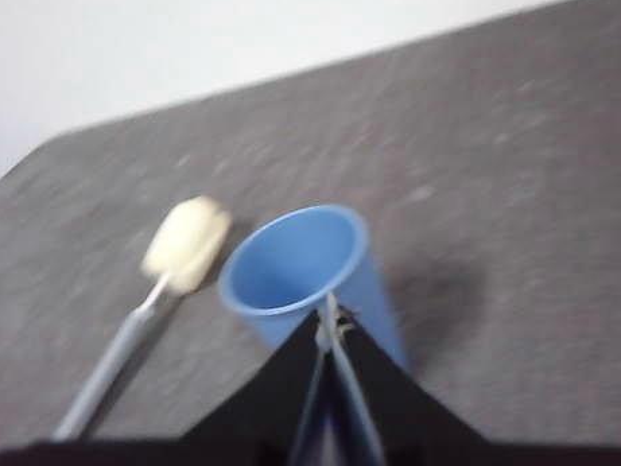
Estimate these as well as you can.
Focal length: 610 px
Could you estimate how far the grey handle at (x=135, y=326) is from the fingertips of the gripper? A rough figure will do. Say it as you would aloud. Three hundred eighty-one millimetres.
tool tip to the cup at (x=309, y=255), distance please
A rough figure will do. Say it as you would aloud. Two hundred thirty-two millimetres.
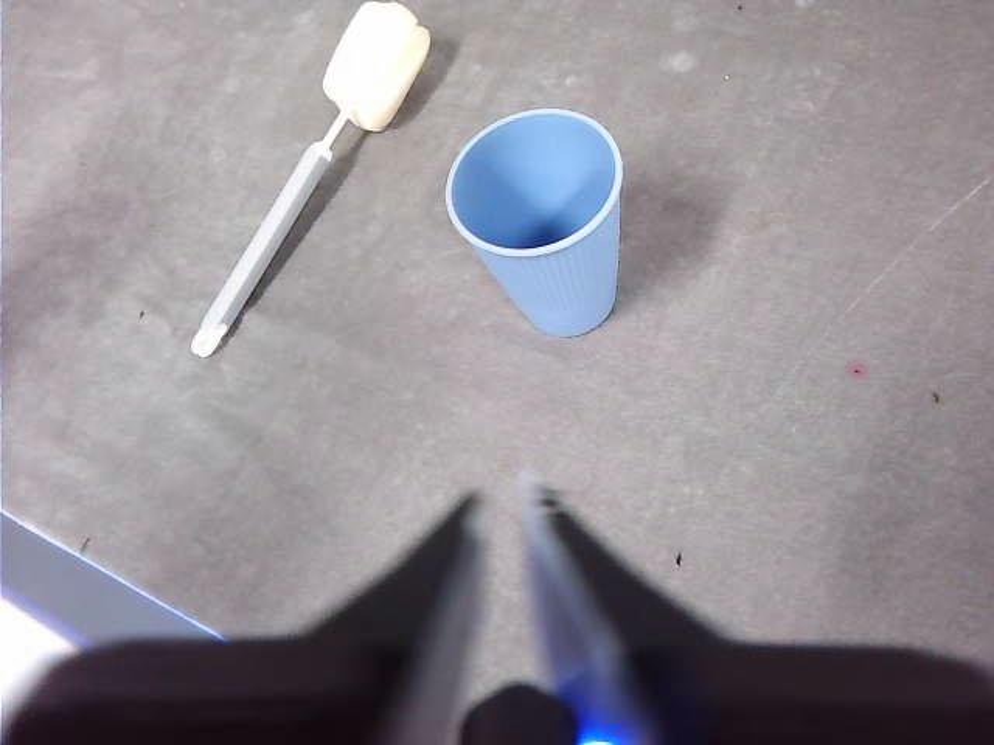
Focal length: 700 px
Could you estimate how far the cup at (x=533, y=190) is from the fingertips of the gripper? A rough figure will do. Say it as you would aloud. Two hundred seventy-seven millimetres.
